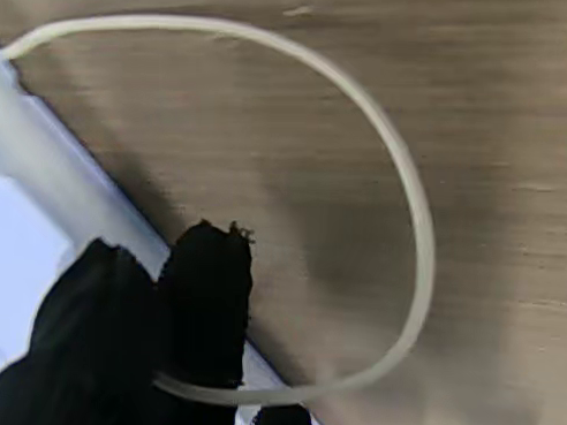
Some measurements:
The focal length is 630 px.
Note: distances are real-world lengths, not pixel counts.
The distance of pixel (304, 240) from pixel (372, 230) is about 0.7 inches.
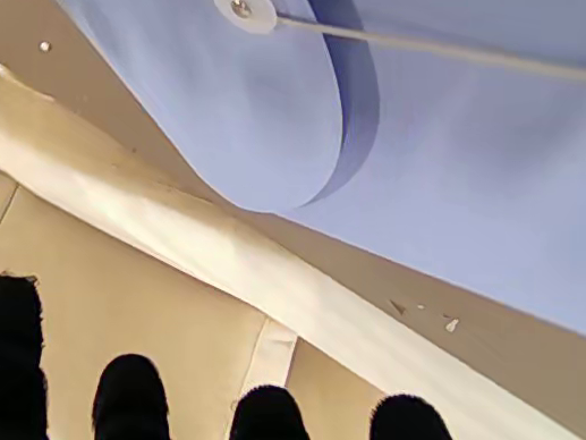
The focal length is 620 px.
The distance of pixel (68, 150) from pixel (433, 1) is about 24.6 inches.
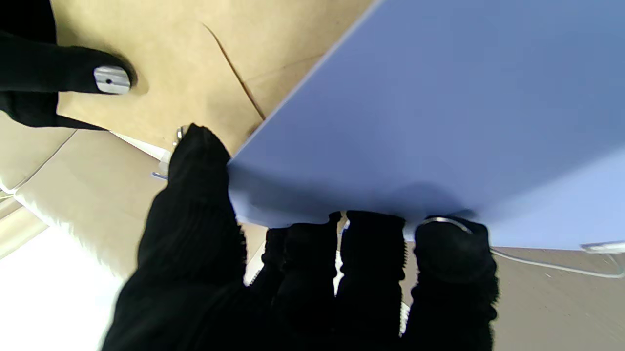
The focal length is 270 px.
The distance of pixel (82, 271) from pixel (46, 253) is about 2.9 inches.
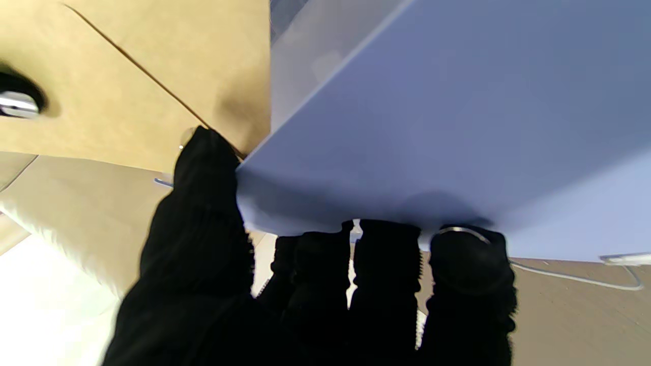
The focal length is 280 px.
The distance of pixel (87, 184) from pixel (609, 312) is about 28.8 inches.
